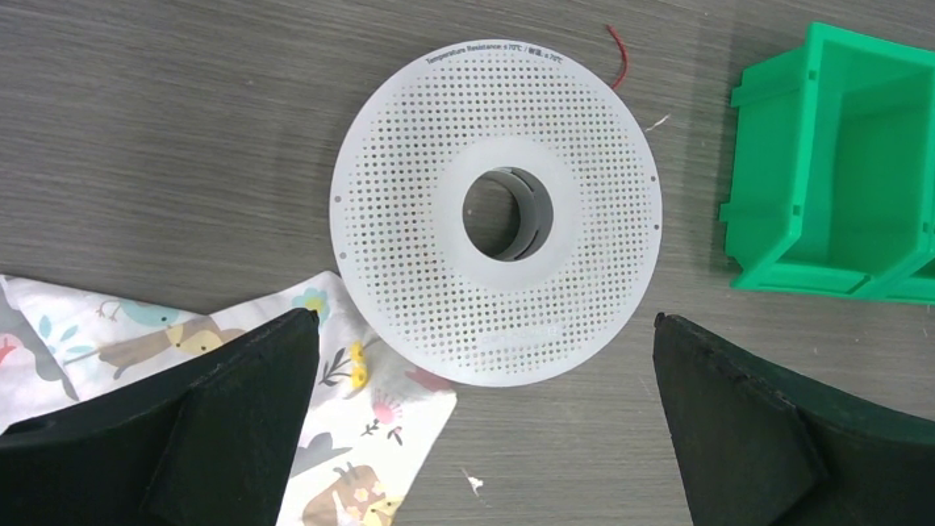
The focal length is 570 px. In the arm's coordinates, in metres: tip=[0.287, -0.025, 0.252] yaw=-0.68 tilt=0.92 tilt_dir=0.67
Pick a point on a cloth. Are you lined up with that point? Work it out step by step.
Cloth: at (42, 345)
Going straight down, the gripper lands at: (404, 291)
Error right in the image ≈ -0.196 m
Error up in the image ≈ -0.030 m
Image right, in the arm's axes = (cos(yaw), sin(yaw)) = (cos(-0.68), sin(-0.68)) = (0.778, -0.629)
Image up, in the arm's axes = (-sin(yaw), cos(yaw)) = (0.629, 0.778)
Move = error right × image right + error up × image up = -0.196 × (0.778, -0.629) + (-0.030) × (0.629, 0.778) = (-0.171, 0.100) m
New position = tip + move = (0.287, -0.025) + (-0.171, 0.100) = (0.116, 0.075) m
Length of the move = √((-0.171)² + 0.100²) = 0.198 m
Lined up (within 0.02 m)? 0.198 ≥ 0.02, so no
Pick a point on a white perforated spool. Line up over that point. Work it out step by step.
White perforated spool: at (492, 105)
Going straight down, the gripper lands at: (404, 291)
Error right in the image ≈ 0.049 m
Error up in the image ≈ 0.104 m
Image right, in the arm's axes = (cos(yaw), sin(yaw)) = (cos(-0.68), sin(-0.68)) = (0.778, -0.629)
Image up, in the arm's axes = (-sin(yaw), cos(yaw)) = (0.629, 0.778)
Move = error right × image right + error up × image up = 0.049 × (0.778, -0.629) + 0.104 × (0.629, 0.778) = (0.104, 0.050) m
New position = tip + move = (0.287, -0.025) + (0.104, 0.050) = (0.391, 0.025) m
Length of the move = √(0.104² + 0.050²) = 0.115 m
Lined up before the move (within 0.02 m)? 0.115 ≥ 0.02, so no
